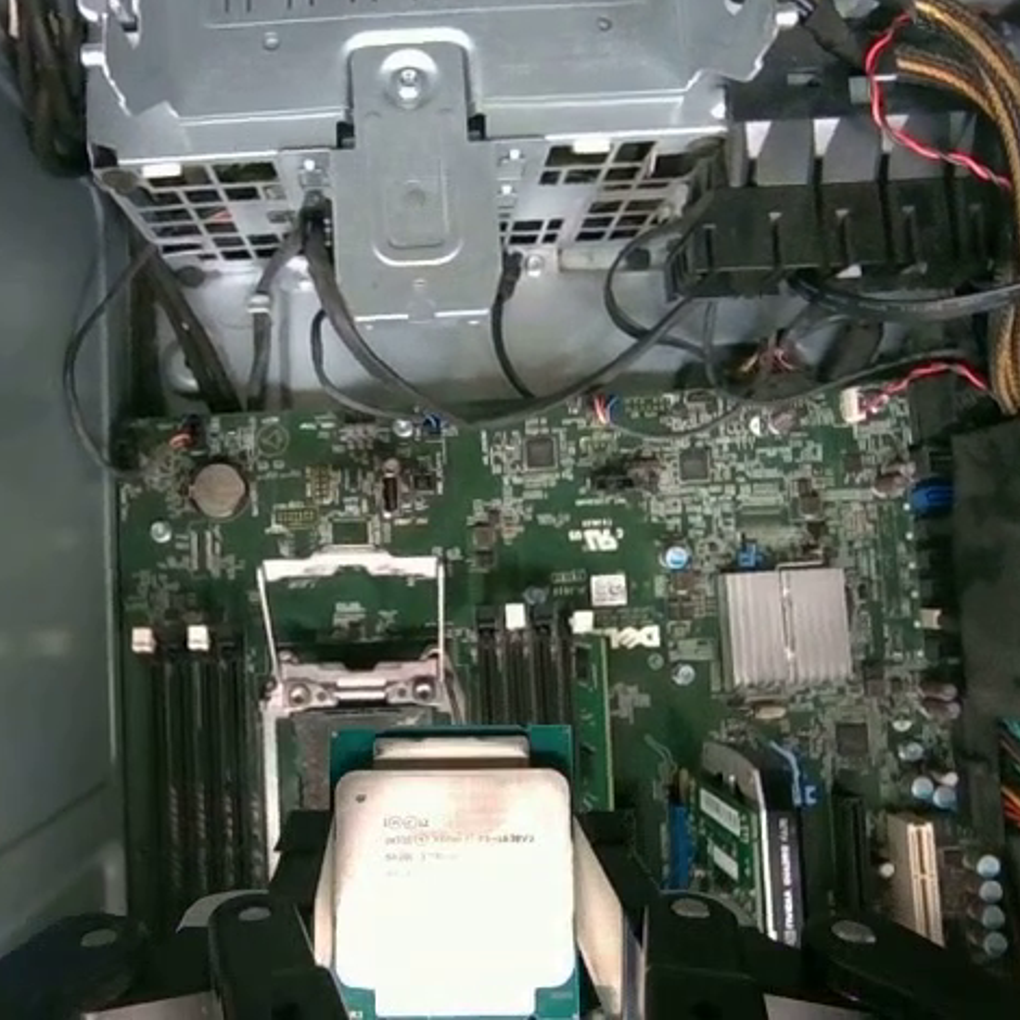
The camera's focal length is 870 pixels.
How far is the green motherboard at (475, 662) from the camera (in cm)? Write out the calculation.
Actual span ≈ 30.1 cm
Endpoints: (126, 675), (924, 646)
Apparent span = sqrt((924 - 126)^2 + (675 - 646)^2) = 799 px
Distance = focal length * actual span / apparent span = 870 * 30.1 / 799 = 32.8 cm
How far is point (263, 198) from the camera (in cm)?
28.8
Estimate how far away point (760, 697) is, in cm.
32.1
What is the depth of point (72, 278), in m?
0.301
